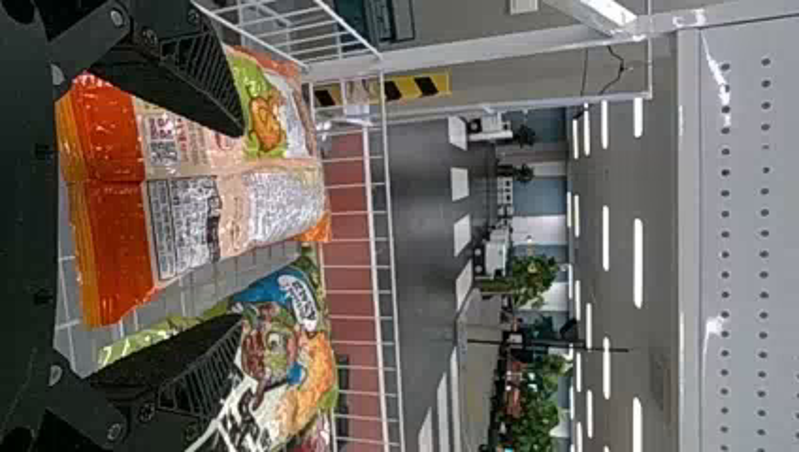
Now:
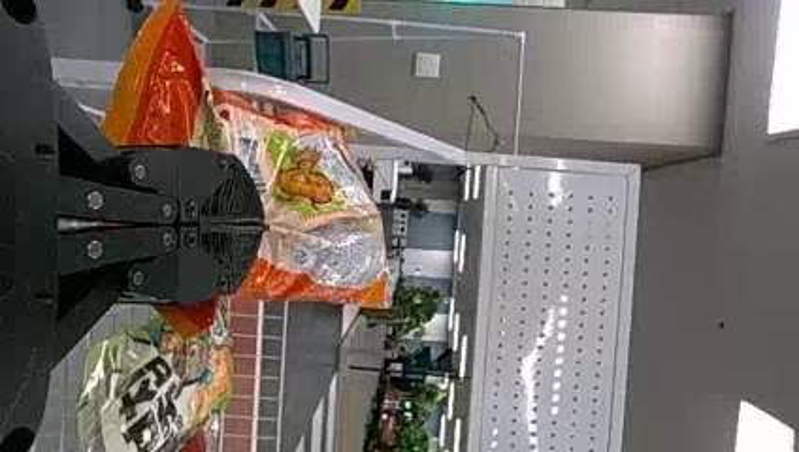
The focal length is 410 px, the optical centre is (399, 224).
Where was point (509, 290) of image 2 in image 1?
[734, 226]
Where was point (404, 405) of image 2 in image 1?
[527, 377]
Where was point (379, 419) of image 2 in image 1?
[503, 391]
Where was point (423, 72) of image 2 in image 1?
[518, 8]
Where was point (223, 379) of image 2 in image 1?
[323, 374]
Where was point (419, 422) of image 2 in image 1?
[546, 394]
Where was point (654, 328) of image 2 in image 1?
out of view
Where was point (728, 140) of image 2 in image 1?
out of view
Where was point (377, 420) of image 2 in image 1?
[502, 393]
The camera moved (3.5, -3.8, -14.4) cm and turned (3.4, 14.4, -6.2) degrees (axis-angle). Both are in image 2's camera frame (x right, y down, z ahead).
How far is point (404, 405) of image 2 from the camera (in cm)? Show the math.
In image 1: (527, 377)
Lens distortion: small
Without the rotation = (527, 377) rotated by (-3.4, -14.4, 6.2) degrees = (404, 406)
Disparity in y = 406 - 405 = 1 px, too small to triangulate
Depth by eye: about 684.0 cm
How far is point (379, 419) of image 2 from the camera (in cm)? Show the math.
In image 1: (503, 391)
Lens distortion: small
Without the rotation = (503, 391) rotated by (-3.4, -14.4, 6.2) degrees = (380, 420)
Disparity in x = 380 - 379 = 1 px, too small to triangulate
Depth by eye: about 692.0 cm
